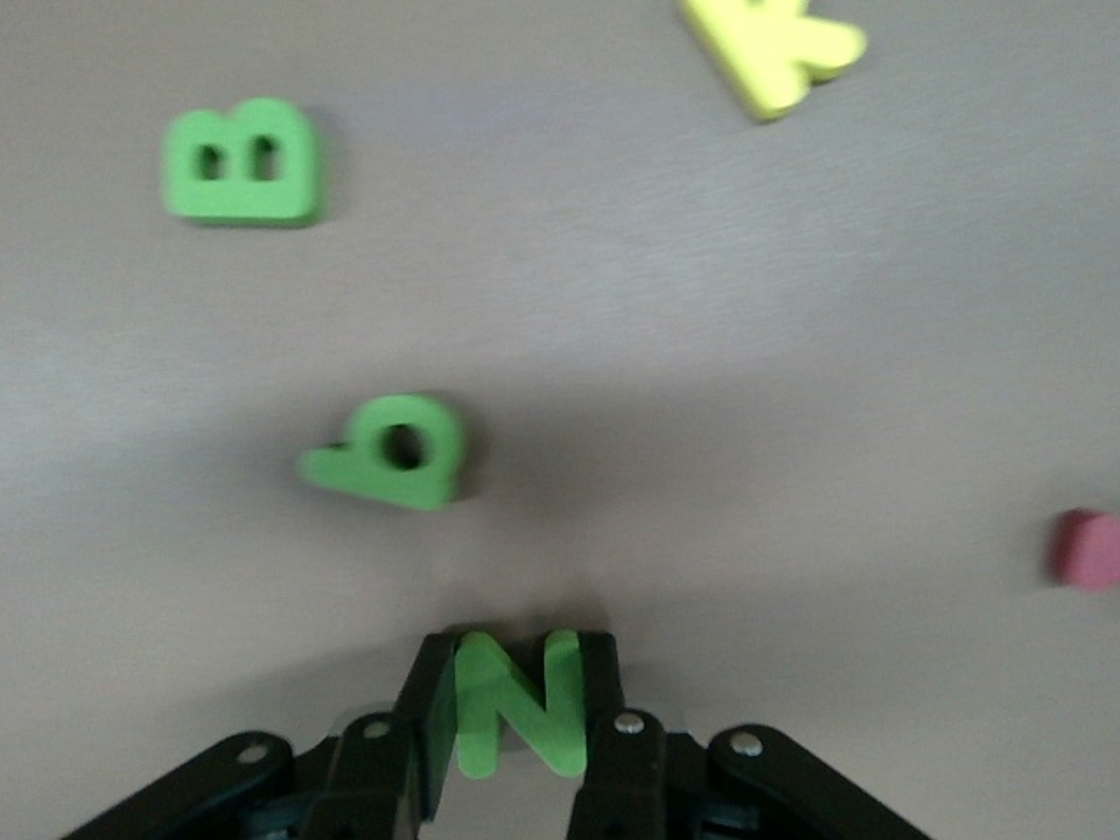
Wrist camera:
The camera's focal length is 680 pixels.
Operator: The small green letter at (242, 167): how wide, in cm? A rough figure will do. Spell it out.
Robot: Three centimetres
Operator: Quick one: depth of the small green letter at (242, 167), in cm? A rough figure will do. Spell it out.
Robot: Fourteen centimetres
